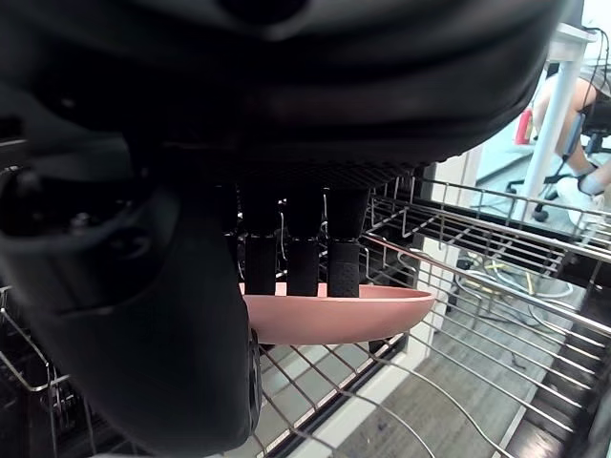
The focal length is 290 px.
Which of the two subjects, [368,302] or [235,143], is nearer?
[235,143]

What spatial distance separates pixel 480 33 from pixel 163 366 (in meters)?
0.106

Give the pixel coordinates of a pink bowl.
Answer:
(334, 313)

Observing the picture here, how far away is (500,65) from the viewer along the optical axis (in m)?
0.061

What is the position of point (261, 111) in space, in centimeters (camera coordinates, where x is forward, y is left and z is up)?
(6.0, 0.9, 2.7)

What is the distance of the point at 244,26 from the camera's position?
0.164 feet

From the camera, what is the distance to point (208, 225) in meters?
0.076

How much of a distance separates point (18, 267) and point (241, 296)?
2.14 inches

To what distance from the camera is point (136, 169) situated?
0.206 feet

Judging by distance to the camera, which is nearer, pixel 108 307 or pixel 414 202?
pixel 108 307

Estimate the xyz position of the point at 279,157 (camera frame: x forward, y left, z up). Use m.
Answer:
(0.072, 0.006, 0.020)

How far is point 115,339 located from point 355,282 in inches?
3.65

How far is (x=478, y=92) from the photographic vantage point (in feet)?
0.214

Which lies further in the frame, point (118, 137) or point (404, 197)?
point (404, 197)

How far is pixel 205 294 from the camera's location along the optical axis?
0.262 ft

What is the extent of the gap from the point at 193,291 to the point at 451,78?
0.259 feet

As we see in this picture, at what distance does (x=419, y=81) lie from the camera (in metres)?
0.060

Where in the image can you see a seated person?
(573, 115)

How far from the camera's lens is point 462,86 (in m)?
0.063
